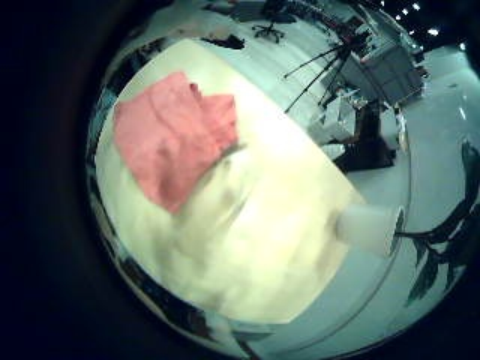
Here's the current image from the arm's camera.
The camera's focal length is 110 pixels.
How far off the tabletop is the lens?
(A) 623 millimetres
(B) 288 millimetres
B
